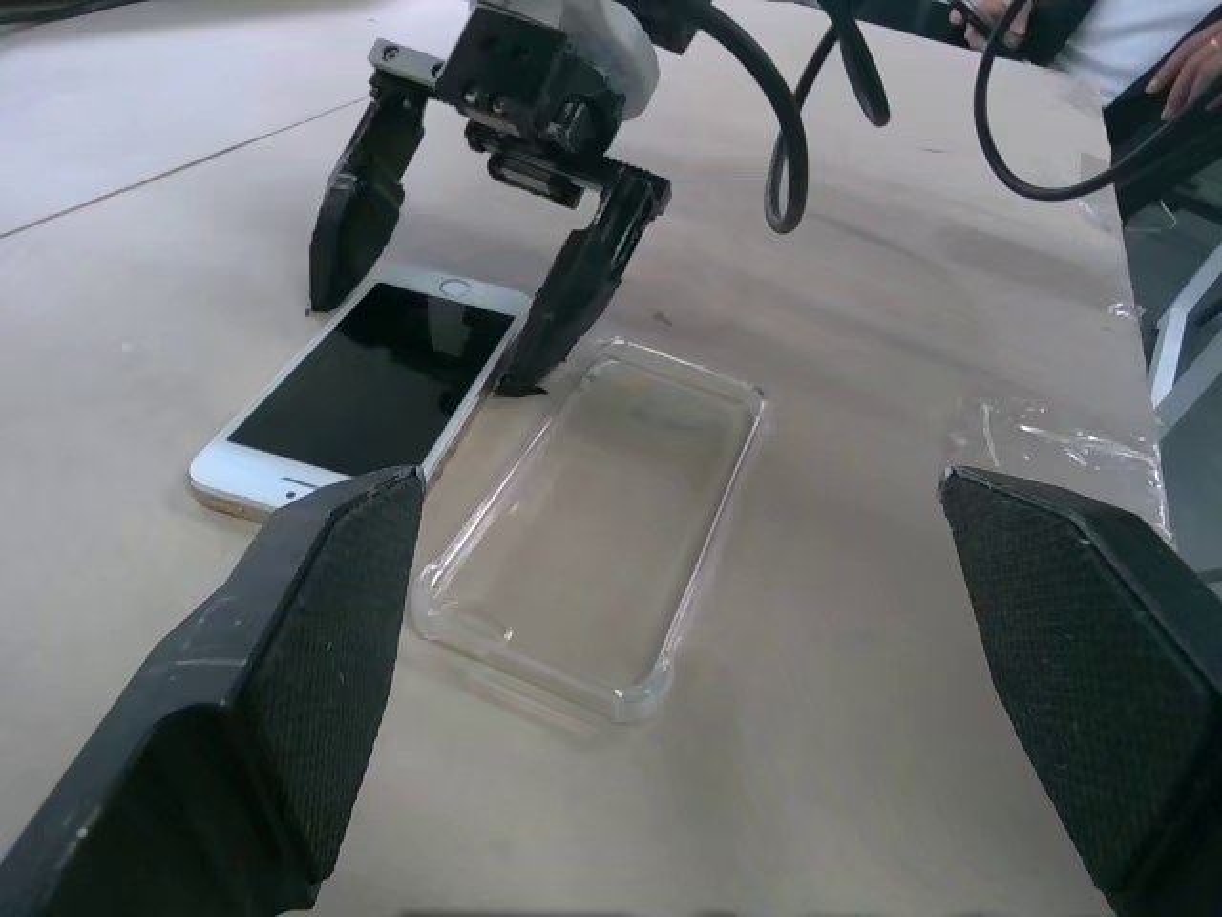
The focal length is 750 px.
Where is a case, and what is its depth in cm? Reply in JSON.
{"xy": [566, 587], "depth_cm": 16.4}
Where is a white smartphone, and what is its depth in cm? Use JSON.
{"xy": [371, 373], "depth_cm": 20.7}
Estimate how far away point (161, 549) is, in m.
0.151
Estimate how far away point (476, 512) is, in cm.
17.6
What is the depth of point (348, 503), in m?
0.078
